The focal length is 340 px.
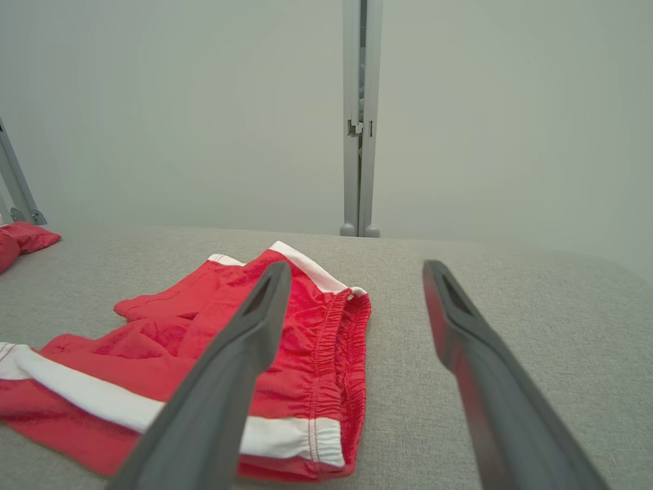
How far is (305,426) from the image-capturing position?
0.608 ft

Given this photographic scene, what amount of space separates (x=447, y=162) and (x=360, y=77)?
0.930 ft

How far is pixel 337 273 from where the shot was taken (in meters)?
0.43

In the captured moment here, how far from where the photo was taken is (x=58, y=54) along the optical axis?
2.732ft

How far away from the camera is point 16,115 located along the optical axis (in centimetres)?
93.0

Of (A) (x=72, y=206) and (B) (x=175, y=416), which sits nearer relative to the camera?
(B) (x=175, y=416)

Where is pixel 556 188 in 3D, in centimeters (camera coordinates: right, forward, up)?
(54.7, 76.1, 13.3)

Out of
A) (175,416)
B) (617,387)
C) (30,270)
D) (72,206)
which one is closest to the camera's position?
(175,416)

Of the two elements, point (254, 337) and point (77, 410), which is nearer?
point (254, 337)

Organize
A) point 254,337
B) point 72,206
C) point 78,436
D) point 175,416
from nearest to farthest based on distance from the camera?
point 175,416
point 254,337
point 78,436
point 72,206

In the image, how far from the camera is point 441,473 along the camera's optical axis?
0.22m

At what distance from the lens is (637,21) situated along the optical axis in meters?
0.59

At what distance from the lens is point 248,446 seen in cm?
18.8

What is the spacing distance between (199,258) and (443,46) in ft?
2.10

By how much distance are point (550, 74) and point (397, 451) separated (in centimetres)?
78.3

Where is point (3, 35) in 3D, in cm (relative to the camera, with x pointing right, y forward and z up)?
(-82.2, 83.3, 53.2)

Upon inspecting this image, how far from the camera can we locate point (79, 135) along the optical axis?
0.93m

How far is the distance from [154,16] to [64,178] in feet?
1.81

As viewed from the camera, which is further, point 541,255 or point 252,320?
point 541,255

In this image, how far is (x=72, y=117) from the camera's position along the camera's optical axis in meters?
0.91

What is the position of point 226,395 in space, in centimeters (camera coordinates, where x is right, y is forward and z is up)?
(-2.0, 6.7, -3.0)

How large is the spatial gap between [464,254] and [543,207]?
0.46m

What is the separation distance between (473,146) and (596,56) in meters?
0.29
